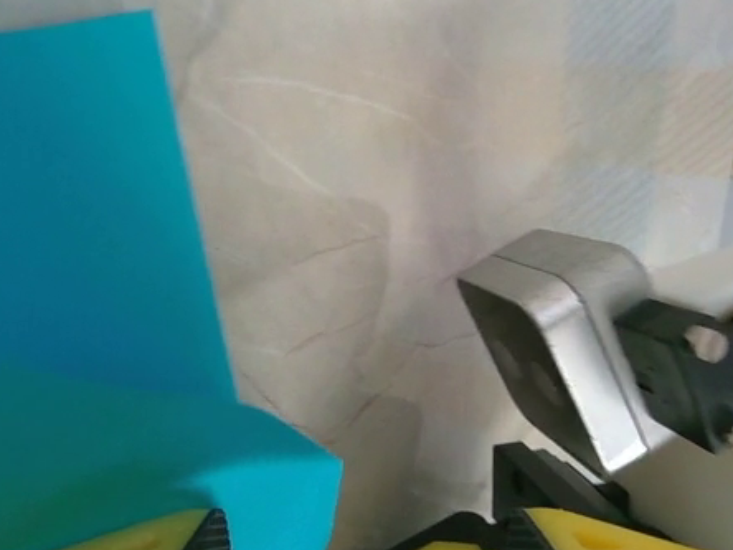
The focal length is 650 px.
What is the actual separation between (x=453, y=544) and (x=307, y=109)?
102 millimetres

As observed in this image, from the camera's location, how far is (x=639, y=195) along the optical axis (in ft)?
0.958

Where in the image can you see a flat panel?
(9,228)

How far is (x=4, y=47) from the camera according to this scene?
0.073 metres

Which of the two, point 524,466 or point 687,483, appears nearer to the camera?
point 687,483

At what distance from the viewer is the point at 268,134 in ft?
0.357

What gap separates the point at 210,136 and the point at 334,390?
0.203ft

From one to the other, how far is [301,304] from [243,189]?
0.027 m

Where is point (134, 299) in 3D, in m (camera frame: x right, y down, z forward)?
(-0.034, 0.004, 0.094)

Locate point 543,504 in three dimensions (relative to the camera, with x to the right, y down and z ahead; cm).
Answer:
(4.3, 5.6, 15.6)

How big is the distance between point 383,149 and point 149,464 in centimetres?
7.7

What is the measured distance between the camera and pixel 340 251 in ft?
0.428

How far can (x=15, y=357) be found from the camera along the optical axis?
0.081 m

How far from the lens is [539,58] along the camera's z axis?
0.184 m

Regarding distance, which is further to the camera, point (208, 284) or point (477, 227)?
point (477, 227)

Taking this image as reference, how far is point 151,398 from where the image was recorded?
0.098 meters

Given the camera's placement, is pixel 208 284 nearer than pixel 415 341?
Yes

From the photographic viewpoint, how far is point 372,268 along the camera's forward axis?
0.140 meters
